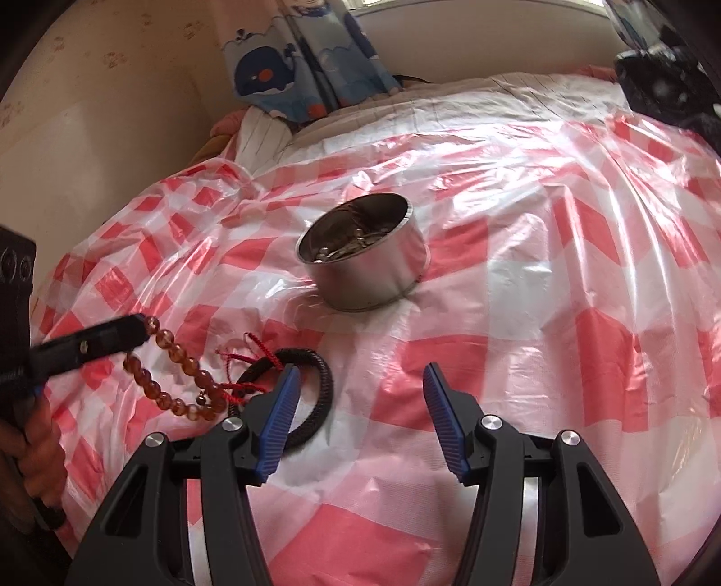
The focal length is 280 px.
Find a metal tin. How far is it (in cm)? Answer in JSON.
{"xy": [364, 253], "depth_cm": 17.4}
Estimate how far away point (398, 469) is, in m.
0.11
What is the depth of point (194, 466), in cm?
6.0
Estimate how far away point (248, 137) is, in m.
0.64
